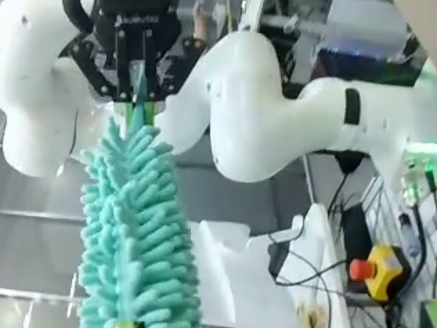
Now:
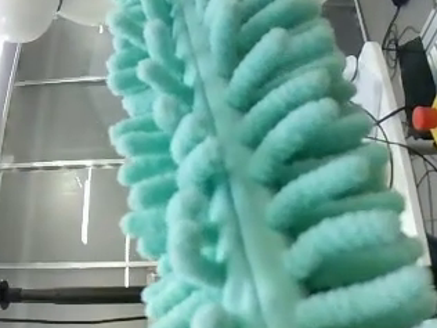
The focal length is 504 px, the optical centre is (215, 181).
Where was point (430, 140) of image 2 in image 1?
[366, 292]
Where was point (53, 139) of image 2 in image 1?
[3, 268]
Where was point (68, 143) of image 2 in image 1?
[18, 274]
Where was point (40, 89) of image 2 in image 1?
out of view
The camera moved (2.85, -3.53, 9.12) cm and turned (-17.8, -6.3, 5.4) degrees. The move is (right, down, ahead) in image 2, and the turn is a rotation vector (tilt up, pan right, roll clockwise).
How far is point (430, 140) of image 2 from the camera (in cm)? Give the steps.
In image 1: (366, 292)
Lens distortion: too large to triangulate
Depth by eye ≈ 65.6 cm
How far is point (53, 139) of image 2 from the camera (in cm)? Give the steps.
In image 1: (3, 268)
Lens distortion: too large to triangulate
Depth by eye ≈ 296.4 cm
